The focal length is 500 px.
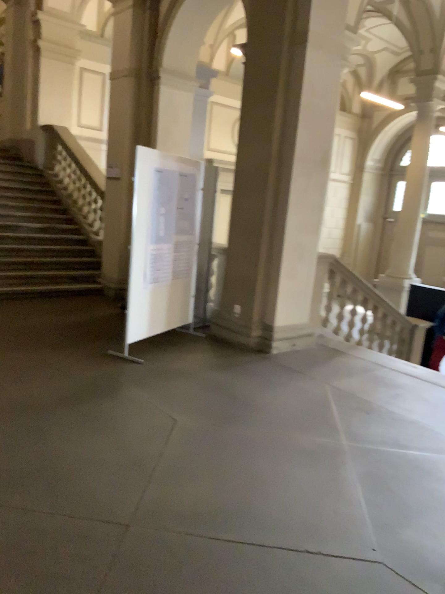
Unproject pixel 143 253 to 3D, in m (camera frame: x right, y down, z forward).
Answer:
(-0.74, -0.39, 4.61)

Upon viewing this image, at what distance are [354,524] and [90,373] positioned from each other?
2.51 meters

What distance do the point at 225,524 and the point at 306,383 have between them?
7.27ft

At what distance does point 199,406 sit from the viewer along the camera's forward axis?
3.74 metres

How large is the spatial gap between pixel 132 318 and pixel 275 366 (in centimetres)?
146

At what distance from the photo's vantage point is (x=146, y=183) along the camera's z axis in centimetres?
453

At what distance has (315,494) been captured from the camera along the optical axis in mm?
2695

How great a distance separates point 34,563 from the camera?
2.02 m

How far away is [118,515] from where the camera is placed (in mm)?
2365

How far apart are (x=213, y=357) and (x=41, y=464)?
245cm

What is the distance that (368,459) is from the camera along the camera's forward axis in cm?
313

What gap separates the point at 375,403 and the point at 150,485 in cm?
218

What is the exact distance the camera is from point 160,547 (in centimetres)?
217

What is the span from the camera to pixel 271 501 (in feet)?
8.52

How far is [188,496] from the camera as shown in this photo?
256 centimetres

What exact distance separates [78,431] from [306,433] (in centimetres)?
151

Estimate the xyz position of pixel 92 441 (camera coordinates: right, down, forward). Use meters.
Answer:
(-0.80, 0.89, 3.04)

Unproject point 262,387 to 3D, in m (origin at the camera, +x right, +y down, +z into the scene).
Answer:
(0.33, 0.79, 4.24)
